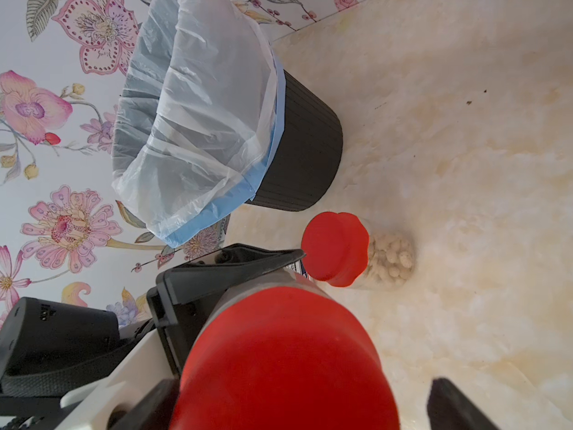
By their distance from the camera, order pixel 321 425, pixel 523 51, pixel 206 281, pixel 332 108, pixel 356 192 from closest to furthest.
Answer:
pixel 321 425 → pixel 206 281 → pixel 523 51 → pixel 356 192 → pixel 332 108

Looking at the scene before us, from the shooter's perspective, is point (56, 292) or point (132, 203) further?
point (56, 292)

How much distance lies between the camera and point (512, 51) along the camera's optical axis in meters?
0.322

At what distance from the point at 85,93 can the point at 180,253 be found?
0.351m

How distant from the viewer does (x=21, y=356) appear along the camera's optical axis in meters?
0.186

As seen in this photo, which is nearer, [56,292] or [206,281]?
[206,281]

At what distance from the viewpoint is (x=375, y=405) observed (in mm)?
80

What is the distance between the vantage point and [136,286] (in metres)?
0.694

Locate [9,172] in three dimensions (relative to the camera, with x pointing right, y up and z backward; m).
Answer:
(-0.463, 0.065, -0.546)

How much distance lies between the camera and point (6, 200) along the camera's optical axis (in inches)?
21.54

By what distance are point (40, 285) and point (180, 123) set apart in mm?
491

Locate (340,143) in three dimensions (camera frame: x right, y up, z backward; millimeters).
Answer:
(86, 105, -485)

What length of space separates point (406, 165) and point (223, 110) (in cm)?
23.6

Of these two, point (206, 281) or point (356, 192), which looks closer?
point (206, 281)

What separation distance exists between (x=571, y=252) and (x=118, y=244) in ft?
2.376

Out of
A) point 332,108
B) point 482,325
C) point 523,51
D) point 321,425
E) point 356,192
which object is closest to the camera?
point 321,425

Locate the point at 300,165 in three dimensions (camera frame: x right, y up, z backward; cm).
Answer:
(2.2, 6.5, -43.6)

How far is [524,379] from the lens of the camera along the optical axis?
0.260 meters

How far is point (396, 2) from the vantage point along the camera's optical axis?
0.460 metres

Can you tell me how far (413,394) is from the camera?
0.330m

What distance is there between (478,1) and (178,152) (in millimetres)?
387

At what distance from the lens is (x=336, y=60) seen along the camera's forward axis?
0.540 meters

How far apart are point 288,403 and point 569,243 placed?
0.306 m
